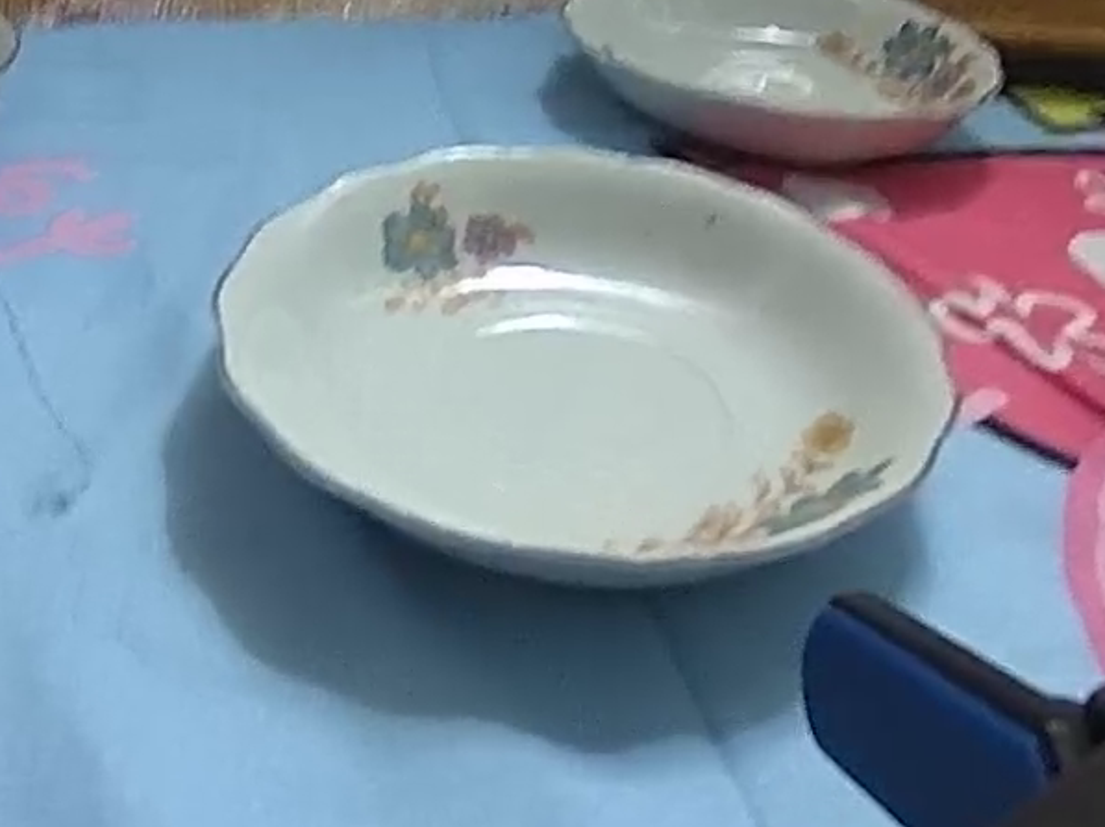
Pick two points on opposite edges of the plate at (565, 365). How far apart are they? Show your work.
True size ≈ 11.2 cm
Opposite edges: (220, 351), (949, 383)
Size in pixels = √((949 - 220)² + (383 - 351)²) = 730 px
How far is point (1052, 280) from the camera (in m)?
0.282
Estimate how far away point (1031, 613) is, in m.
0.191
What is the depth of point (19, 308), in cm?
25.0
